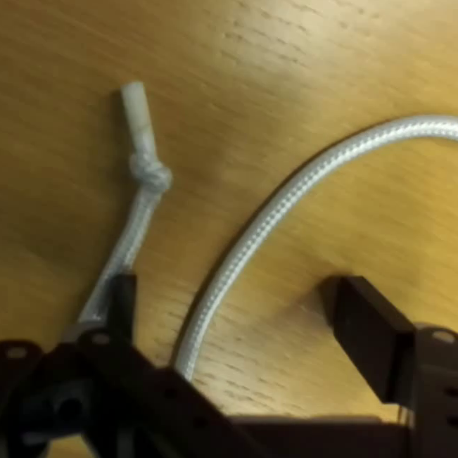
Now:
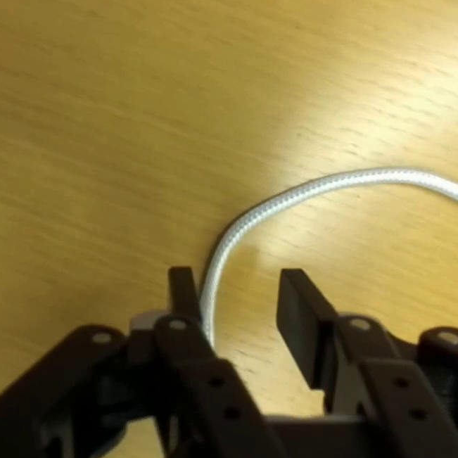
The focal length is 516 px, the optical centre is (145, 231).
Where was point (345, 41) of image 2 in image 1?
out of view
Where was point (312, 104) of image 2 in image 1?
out of view
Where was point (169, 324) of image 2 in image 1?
on the gripper
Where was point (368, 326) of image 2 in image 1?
on the gripper
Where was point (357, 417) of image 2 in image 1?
on the gripper
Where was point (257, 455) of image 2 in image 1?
on the gripper
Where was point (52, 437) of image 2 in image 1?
on the gripper
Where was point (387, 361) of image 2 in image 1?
on the gripper
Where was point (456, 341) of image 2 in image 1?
on the gripper
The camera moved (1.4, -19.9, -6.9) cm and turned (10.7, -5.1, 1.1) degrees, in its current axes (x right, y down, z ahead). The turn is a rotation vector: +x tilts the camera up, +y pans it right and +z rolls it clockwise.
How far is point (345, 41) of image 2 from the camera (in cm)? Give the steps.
In image 1: out of view, so can't triangulate
Depth by eye ≈ 20.3 cm
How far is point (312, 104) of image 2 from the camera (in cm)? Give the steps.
In image 1: out of view, so can't triangulate
Depth by eye ≈ 20.6 cm
